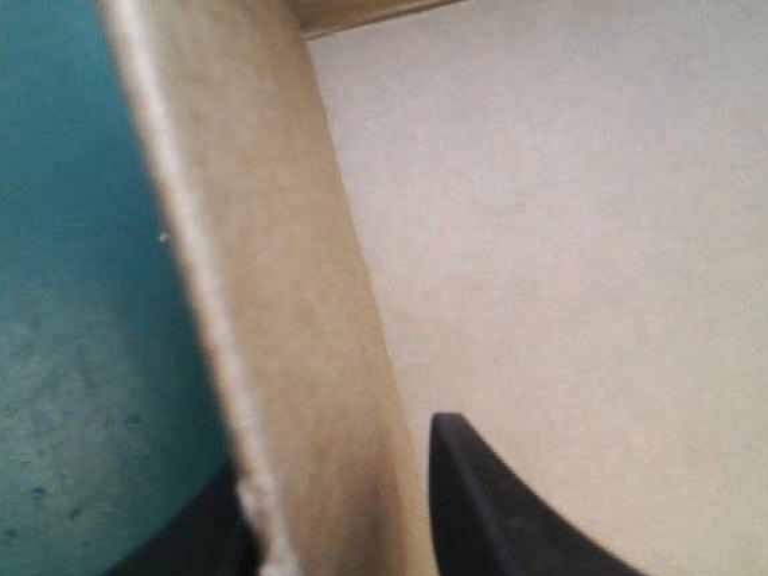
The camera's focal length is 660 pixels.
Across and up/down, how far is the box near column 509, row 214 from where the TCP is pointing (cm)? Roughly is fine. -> right by 4 centimetres and up by 3 centimetres
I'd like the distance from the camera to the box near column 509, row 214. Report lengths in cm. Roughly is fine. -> 17 centimetres
